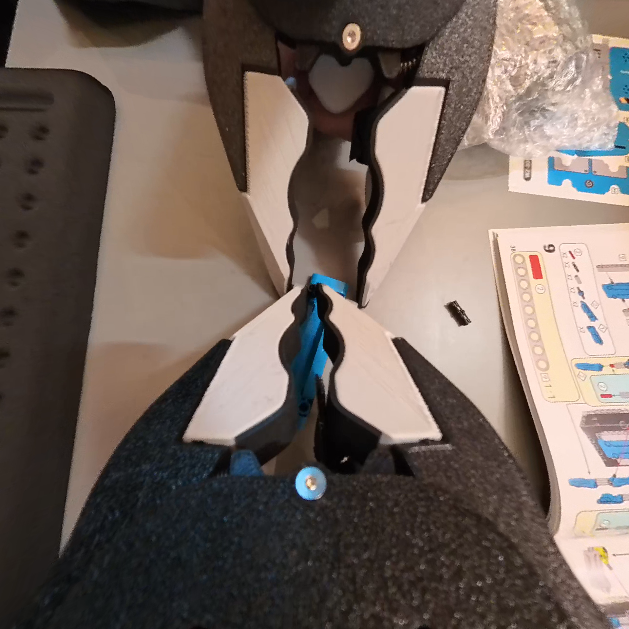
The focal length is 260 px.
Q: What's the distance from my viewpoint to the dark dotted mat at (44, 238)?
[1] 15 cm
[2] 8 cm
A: 1
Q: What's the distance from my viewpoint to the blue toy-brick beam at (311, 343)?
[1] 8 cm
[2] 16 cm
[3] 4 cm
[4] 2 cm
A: 2
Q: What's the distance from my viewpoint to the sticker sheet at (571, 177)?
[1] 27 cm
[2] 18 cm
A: 2
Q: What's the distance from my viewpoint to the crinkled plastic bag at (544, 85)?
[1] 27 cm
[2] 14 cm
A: 2
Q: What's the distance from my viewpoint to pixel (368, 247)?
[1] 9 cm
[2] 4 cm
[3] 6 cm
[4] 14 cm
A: 4
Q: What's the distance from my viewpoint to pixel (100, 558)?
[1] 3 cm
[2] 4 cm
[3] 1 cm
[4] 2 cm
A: 2
